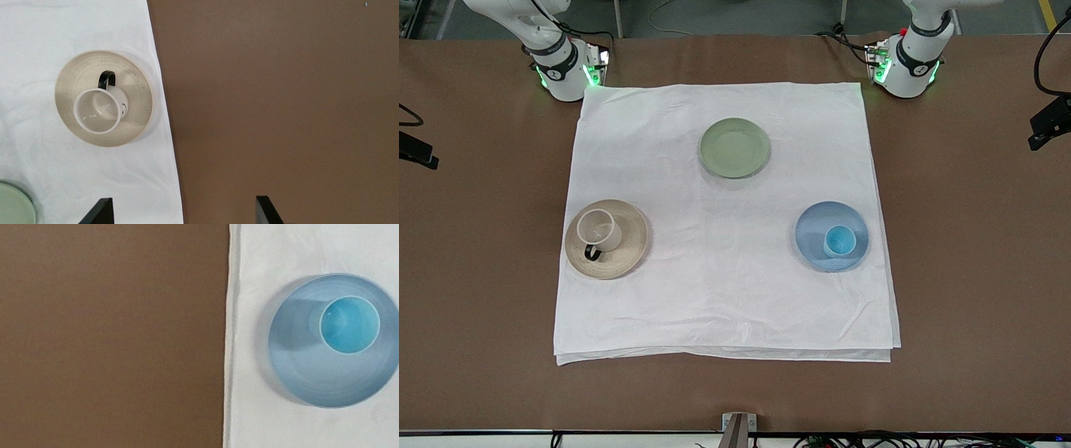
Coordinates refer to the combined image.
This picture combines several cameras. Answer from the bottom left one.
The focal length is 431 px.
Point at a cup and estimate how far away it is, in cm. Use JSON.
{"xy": [347, 325], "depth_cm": 61.8}
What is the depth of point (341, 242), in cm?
61.6
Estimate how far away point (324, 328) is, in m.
0.63
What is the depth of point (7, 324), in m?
0.66
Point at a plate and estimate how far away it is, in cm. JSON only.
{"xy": [297, 373], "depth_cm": 64.0}
